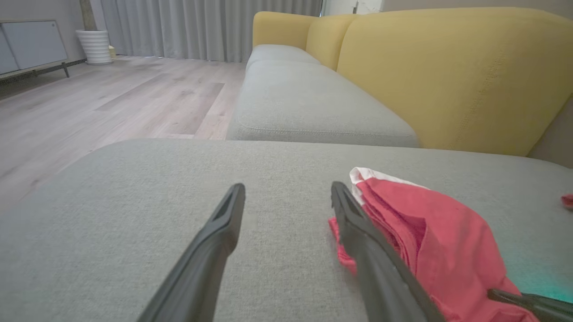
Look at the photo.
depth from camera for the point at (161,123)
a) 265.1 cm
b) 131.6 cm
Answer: b)
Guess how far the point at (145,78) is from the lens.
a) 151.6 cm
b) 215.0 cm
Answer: b)
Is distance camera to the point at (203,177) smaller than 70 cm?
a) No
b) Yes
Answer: b)
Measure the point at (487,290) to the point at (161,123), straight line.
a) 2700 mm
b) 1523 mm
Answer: b)
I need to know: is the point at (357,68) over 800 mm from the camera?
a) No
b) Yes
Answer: b)
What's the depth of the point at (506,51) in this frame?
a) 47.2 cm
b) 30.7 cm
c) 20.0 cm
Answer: a)
